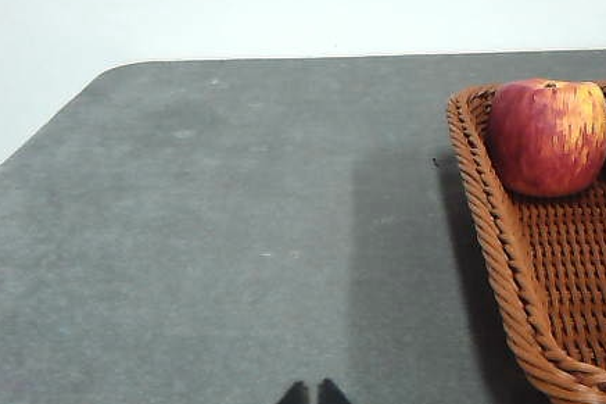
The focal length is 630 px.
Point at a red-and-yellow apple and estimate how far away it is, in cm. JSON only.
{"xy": [548, 125], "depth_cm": 35.7}
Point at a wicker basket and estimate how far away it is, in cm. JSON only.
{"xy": [585, 281], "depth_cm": 32.4}
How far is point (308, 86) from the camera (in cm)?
63.3
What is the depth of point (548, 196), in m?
0.381
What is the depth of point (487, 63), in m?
0.674
